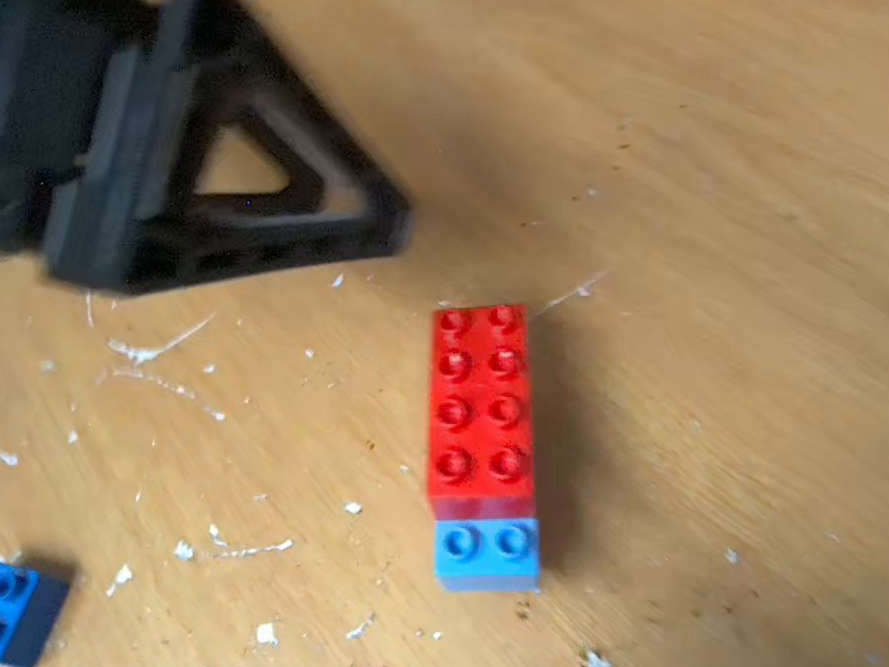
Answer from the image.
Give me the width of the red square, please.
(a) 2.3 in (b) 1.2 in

b

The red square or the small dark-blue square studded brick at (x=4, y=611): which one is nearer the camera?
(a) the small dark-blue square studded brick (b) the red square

b

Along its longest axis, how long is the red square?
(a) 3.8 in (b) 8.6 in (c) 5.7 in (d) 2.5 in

d

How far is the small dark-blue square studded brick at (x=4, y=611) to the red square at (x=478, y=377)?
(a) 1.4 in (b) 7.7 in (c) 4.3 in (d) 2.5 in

b

